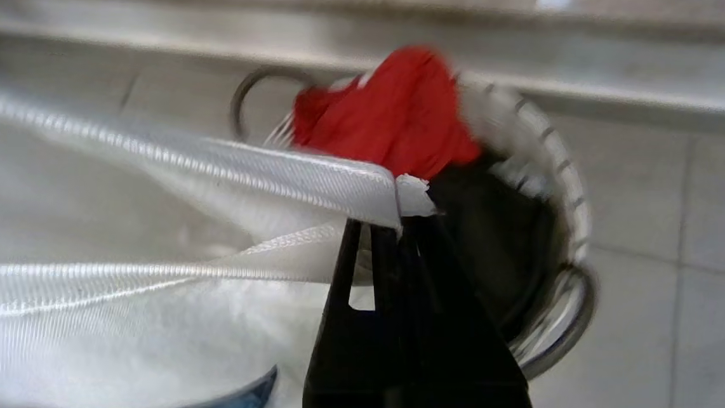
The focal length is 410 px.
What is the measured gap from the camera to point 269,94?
920mm

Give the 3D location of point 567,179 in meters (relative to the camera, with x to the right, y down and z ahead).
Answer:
(0.202, -0.024, 0.407)

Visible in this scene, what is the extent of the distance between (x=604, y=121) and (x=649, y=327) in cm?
35.4

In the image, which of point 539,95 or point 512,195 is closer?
point 512,195

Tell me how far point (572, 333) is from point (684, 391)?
1.544ft

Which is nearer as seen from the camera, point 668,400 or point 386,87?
point 386,87

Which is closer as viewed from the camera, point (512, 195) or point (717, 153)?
point (512, 195)

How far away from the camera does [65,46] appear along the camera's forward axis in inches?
41.06

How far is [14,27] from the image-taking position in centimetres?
101.3

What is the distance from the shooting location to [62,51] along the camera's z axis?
1.061 m

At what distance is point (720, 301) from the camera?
627 mm

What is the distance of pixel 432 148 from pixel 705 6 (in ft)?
1.247

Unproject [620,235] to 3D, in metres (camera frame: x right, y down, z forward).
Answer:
(0.429, 0.052, 0.687)

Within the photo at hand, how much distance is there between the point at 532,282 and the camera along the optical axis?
398 mm

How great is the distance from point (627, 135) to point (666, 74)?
0.132 metres

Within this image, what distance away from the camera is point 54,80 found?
1.048m

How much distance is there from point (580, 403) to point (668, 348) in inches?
6.12

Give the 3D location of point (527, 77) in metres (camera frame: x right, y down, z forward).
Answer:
(0.284, -0.218, 0.711)

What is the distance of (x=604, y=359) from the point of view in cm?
64.3

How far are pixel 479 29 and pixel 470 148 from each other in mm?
221

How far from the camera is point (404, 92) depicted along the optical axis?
17.04 inches
